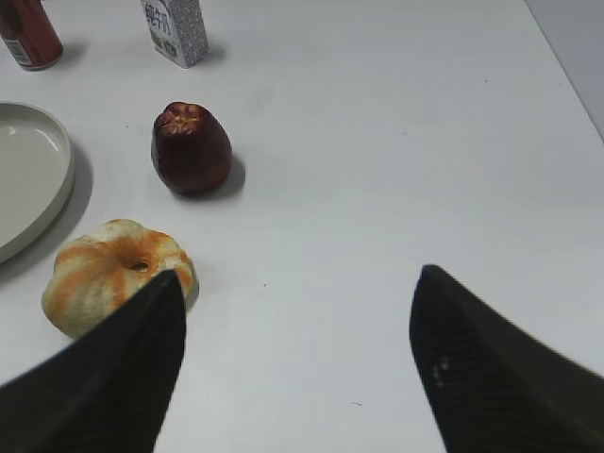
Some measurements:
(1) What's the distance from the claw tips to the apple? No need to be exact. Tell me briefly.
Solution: About 0.29 meters from the apple.
